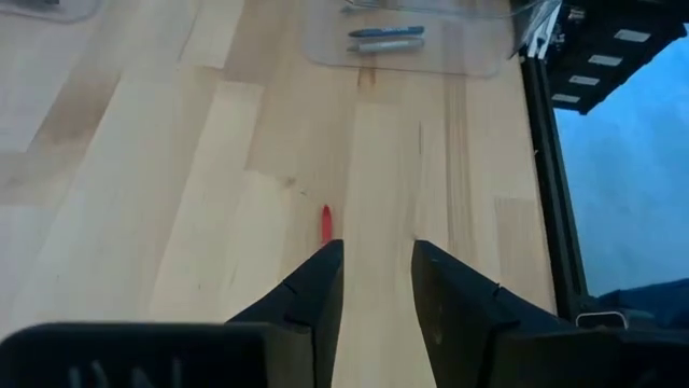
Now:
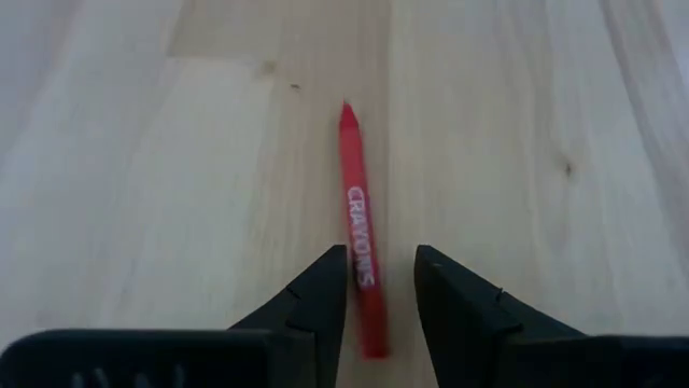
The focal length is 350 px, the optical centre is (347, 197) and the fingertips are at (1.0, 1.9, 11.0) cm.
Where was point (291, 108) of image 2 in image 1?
[300, 207]
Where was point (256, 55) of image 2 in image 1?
[287, 172]
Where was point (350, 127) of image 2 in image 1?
[327, 215]
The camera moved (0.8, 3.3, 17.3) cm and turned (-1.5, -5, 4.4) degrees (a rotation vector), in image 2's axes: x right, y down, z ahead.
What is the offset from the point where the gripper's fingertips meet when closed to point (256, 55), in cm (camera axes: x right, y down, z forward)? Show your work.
Match in image 1: (287, 172)
Lens distortion: small
Without the rotation = (287, 172) rotated by (1.5, 5, -4.4) degrees = (316, 167)
Parallax in y = 167 - 55 = 112 px
Pixels from centre = 167 - 197 = -30 px
Depth = (focal length * move down - pixels from centre * move ahead) / parallax = (350 * 3.3 - (-30) * 17.3) / 112 = (1155 - (-519)) / 112 = 1674 / 112 = 14.9 cm
Right of the camera = (x - centre x) * depth / focal length = (256 - 347) * 14.9 / 350 = -3.9 cm
Down from the camera = (y - centre y) * depth / focal length = (55 - 197) * 14.9 / 350 = -6.0 cm
From the fingertips = (right, down, depth) - fingertips = (-3.9, -6.0, 14.9) - (1.0, 1.9, 11.0) = (-4.9, -7.9, 3.9) cm
Would closing now pinch that exact spot? no
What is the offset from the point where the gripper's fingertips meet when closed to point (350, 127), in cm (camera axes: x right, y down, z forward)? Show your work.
Match in image 1: (327, 215)
Lens distortion: small
Without the rotation = (327, 215) rotated by (1.5, 5, -4.4) degrees = (359, 206)
Parallax in y = 206 - 127 = 79 px
Pixels from centre = 206 - 197 = 9 px
Depth = (focal length * move down - pixels from centre * move ahead) / parallax = (350 * 3.3 - 9 * 17.3) / 79 = (1155 - 155.7) / 79 = 999.3 / 79 = 12.6 cm
Right of the camera = (x - centre x) * depth / focal length = (350 - 347) * 12.6 / 350 = 0.1 cm
Down from the camera = (y - centre y) * depth / focal length = (127 - 197) * 12.6 / 350 = -2.5 cm
From the fingertips = (right, down, depth) - fingertips = (0.1, -2.5, 12.6) - (1.0, 1.9, 11.0) = (-0.9, -4.4, 1.6) cm
Would closing now pinch that exact spot? no
